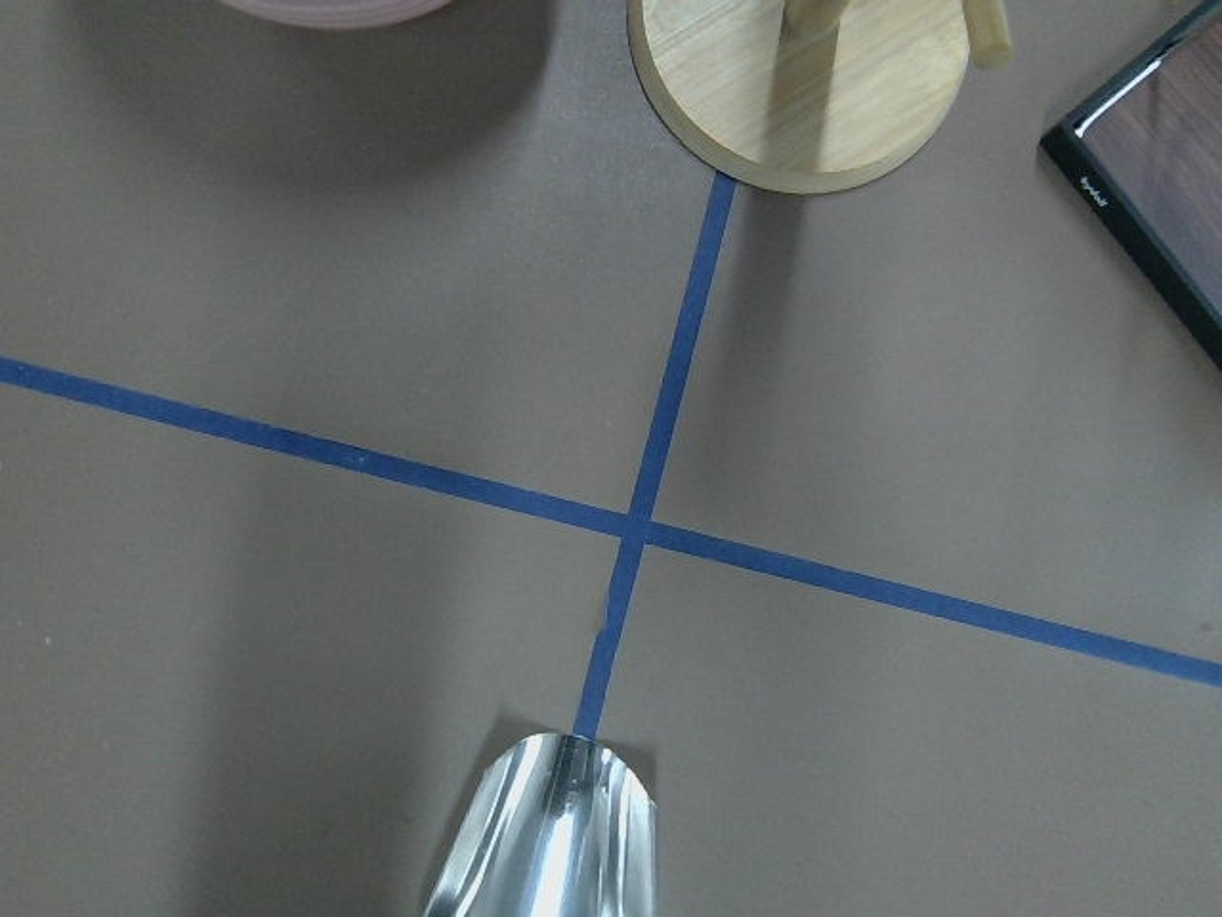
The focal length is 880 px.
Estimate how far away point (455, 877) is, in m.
0.34
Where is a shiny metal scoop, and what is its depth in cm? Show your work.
Location: (554, 841)
Edges: (461, 825), (653, 825)
Size in pixels = 653 - 461 = 192 px
Real size ~ 7.7 cm
Depth = focal length * real size / size in pixels = 880 * 7.7 / 192 = 35.3 cm
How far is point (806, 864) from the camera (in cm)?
37.4
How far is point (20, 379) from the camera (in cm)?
35.7
